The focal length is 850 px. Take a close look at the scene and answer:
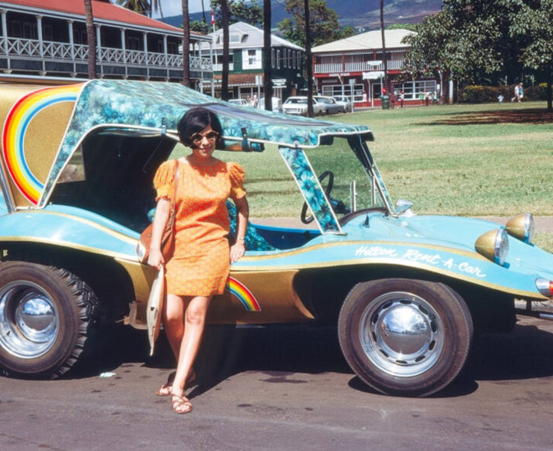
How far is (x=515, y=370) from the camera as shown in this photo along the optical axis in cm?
561

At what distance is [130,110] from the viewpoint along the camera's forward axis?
221 inches

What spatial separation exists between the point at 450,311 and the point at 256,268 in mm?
1190

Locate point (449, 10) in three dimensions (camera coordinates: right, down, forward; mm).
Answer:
(7116, -8872, 35169)

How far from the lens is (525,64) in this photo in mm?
32007

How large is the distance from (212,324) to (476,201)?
830cm

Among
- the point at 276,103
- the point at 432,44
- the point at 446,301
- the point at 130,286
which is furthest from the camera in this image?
the point at 276,103

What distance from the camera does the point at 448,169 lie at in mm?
18626

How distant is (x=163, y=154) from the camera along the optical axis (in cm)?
684

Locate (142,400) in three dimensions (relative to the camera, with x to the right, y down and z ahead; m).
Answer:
(-0.81, 1.06, 5.13)

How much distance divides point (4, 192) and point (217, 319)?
1826mm

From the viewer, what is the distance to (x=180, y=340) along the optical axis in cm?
521

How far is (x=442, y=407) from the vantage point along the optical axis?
4.86 meters

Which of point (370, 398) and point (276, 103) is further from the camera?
point (276, 103)

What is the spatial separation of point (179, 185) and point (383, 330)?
1501mm

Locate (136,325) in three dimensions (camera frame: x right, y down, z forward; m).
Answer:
(-0.91, 0.65, 5.56)

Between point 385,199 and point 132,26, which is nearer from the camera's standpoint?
point 385,199

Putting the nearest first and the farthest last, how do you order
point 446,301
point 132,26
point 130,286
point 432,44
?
1. point 446,301
2. point 130,286
3. point 432,44
4. point 132,26

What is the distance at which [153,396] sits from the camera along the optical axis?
17.1 ft

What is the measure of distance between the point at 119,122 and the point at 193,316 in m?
1.46

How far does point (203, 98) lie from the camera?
6.58 meters

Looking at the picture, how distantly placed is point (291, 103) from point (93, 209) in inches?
2132
